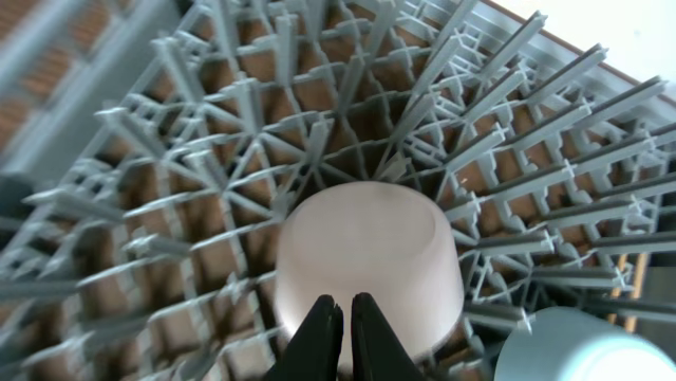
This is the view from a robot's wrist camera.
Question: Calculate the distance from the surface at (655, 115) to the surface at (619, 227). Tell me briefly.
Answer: It's about 12.1 cm.

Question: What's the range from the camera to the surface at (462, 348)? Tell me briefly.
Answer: Looks like 27.0 cm.

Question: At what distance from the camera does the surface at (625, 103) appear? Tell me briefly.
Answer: Roughly 28.5 cm from the viewpoint.

